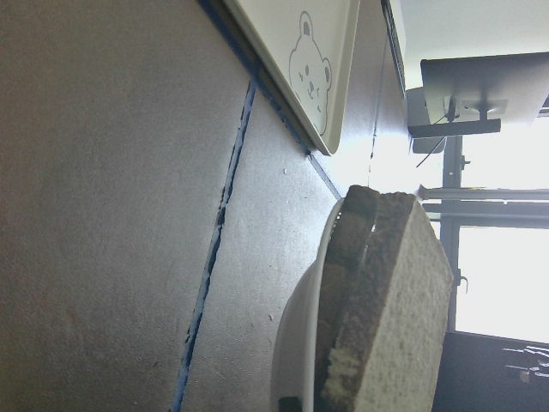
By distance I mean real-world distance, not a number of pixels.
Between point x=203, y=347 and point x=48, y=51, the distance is 18 cm.
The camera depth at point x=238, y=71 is 27 cm.
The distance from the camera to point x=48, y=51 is 15 cm.
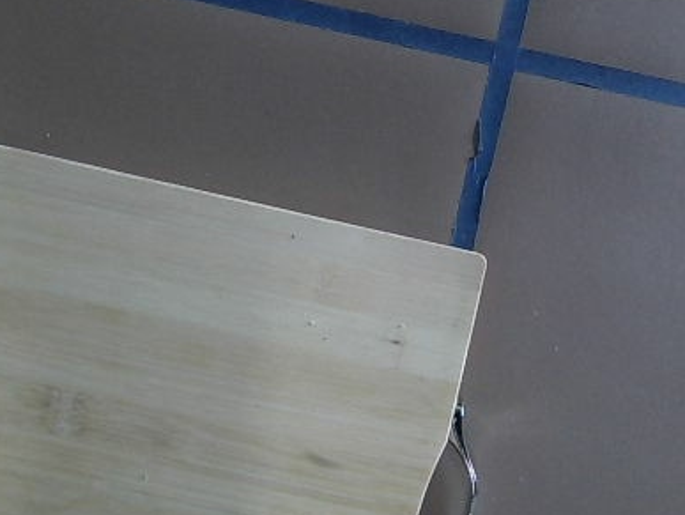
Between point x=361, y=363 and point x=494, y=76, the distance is 14 cm.
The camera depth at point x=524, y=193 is 36 cm.
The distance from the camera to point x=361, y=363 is 35 cm.
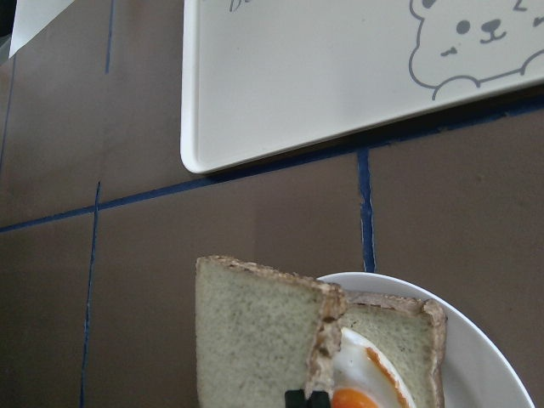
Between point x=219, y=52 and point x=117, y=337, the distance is 36 cm.
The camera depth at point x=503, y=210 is 25 cm.
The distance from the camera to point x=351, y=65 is 33 cm.
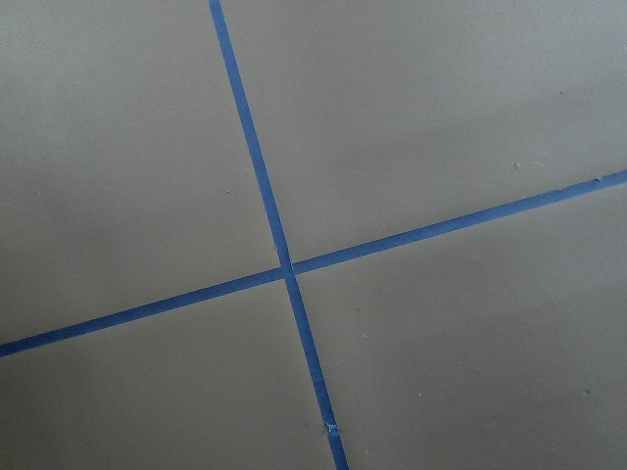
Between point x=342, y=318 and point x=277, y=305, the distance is 5 cm.
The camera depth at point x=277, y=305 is 38 cm.
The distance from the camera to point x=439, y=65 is 38 cm.
